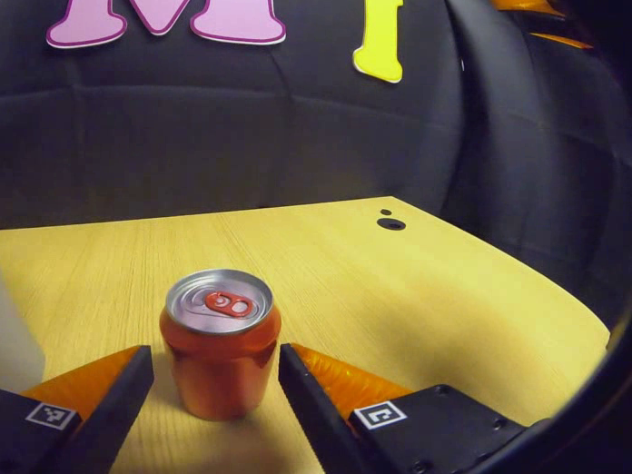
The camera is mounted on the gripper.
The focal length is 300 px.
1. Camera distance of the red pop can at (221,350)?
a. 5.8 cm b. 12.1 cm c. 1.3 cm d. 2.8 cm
b.
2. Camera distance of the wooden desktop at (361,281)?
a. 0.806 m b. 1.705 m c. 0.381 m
c.
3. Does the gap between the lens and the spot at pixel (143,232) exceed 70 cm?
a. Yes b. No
b.
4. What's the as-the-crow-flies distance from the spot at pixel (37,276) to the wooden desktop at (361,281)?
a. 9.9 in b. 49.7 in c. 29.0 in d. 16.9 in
d.
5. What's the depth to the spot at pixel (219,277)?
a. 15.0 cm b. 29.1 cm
a.
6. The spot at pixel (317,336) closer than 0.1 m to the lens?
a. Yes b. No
b.
